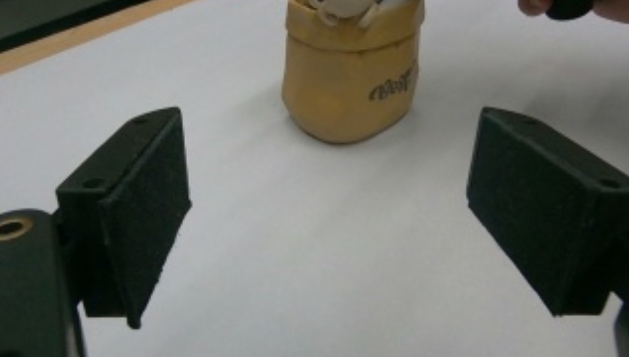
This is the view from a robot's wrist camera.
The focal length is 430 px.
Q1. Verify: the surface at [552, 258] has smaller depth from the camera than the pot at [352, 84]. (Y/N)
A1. Y

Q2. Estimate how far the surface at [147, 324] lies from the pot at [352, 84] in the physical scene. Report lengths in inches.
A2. My estimate is 6.0 in.

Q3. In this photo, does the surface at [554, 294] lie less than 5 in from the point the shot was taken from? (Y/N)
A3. Y

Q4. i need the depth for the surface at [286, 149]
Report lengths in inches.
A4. Maybe 10.3 in.

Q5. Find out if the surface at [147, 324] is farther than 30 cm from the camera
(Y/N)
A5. N

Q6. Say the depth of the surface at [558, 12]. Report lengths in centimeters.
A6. 24.2 cm or so.

